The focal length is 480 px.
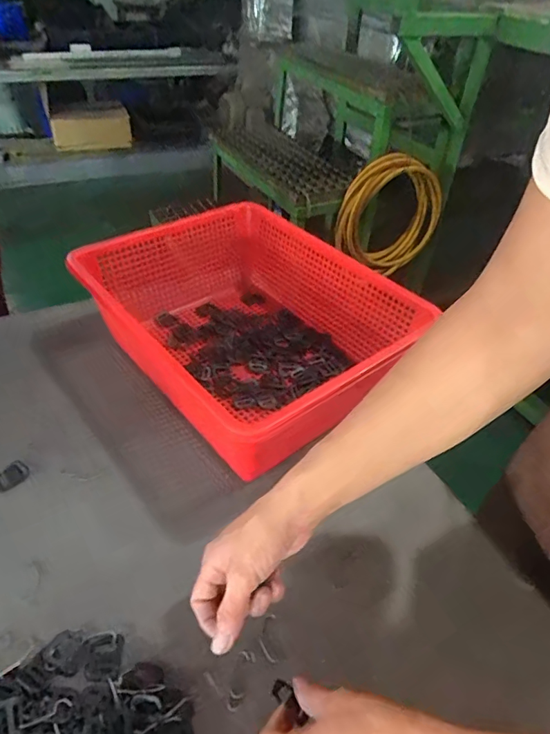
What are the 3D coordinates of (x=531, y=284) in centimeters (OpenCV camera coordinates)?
(15.7, -5.1, 29.4)

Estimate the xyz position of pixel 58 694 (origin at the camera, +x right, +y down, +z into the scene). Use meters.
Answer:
(-0.164, 0.248, 0.364)

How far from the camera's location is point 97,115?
2234mm

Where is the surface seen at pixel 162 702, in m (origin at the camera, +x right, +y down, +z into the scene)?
(-0.085, 0.254, 0.364)

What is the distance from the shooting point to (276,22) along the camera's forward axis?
2121mm

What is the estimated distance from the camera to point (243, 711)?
1.210 ft

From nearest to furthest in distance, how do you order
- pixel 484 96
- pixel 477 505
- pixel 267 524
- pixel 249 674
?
pixel 267 524, pixel 249 674, pixel 477 505, pixel 484 96

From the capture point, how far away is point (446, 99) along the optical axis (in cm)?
131.6

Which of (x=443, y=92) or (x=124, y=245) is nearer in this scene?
(x=124, y=245)

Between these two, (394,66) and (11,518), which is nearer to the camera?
(11,518)

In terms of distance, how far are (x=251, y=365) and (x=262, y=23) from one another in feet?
6.821

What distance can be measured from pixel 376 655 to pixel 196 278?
1.783ft

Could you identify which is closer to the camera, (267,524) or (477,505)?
(267,524)

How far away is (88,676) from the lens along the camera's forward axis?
376 millimetres

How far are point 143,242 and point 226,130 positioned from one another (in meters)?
1.575

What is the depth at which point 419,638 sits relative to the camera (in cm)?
42.3

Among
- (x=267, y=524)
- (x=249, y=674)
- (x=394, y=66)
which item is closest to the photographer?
(x=267, y=524)

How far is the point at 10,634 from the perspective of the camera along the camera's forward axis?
1.302ft

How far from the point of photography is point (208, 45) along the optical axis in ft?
7.599

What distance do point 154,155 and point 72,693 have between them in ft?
8.119

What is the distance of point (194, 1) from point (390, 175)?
1488 millimetres

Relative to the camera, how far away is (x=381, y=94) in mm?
1270

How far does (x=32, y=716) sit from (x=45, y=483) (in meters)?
0.219
